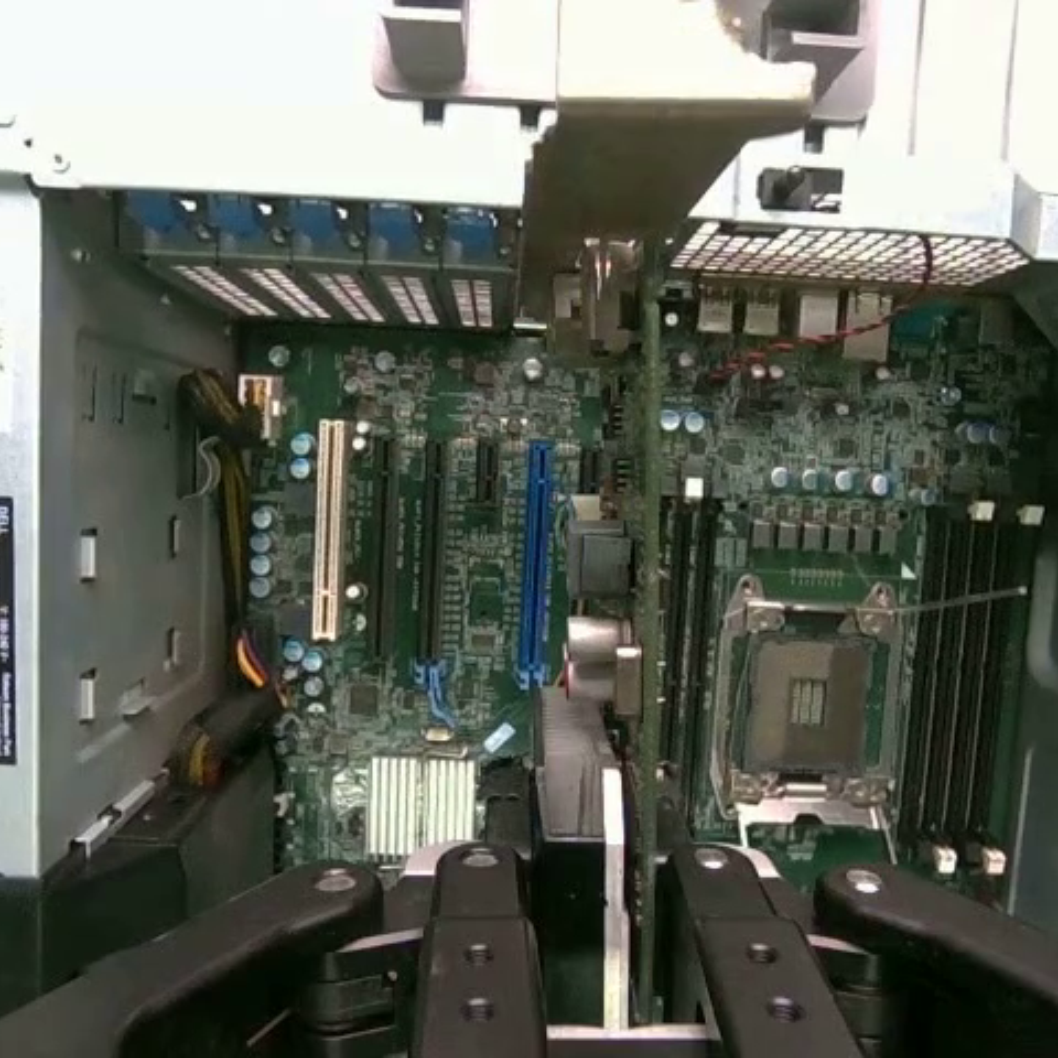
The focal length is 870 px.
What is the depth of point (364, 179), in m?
0.194
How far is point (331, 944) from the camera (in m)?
0.095
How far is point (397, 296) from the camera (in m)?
0.280
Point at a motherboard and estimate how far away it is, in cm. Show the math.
Position in the image: (468, 505)
Edge pixels: (249, 572), (1020, 593)
Span in pixels = √((1020 - 249)² + (593 - 572)²) = 771 px
Actual span ≈ 28.3 cm
Distance from the camera = focal length × actual span / span in pixels = 870 × 28.3 / 771 = 31.9 cm
